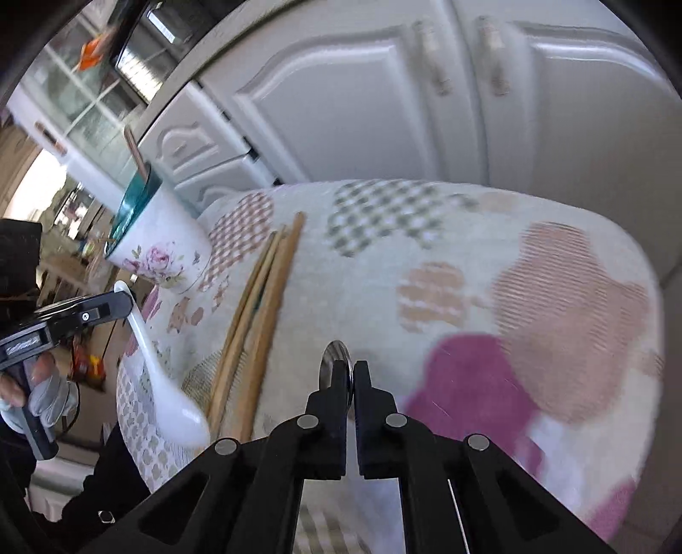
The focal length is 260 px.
Give me the depth of the surface at (559, 393). Give it in metres.
Answer: 0.098
Work out how far the surface at (197, 233) is from the camera's viewpoint. Give it in metres.
Answer: 0.282
Tell me how far into the scene the surface at (286, 291) sits, measured from the camera. Give it in metres.
Answer: 0.211
So how far away from us is the surface at (328, 429) in this picture (metres)?
Answer: 0.078
distance from the surface at (328, 429) to the surface at (197, 233) (metres)?
Answer: 0.297
What's the range from the camera to the surface at (501, 424) (metres)?
Answer: 0.107
